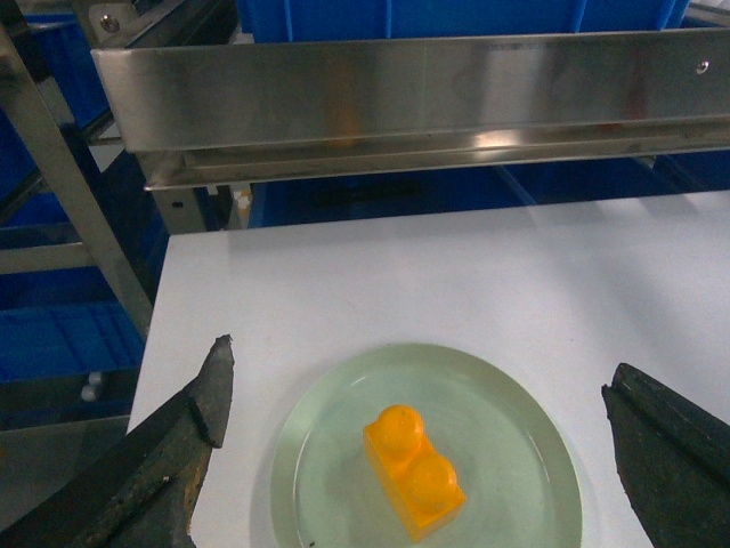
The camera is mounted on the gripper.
What is the depth value of point 508,29? Answer in a sentence.
Answer: The photo places point 508,29 at a depth of 31.7 cm.
From where this photo was taken, how far away is point 664,63? Answer in a sentence.
Answer: The z-distance from the camera to point 664,63 is 34.0 cm.
Pick the farther one: point 157,490 or the yellow block. Answer in a sentence.
Answer: Given point 157,490 and the yellow block, the farther one from the lens is the yellow block.
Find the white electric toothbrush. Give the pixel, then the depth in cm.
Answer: This image doesn't seem to have a white electric toothbrush in it.
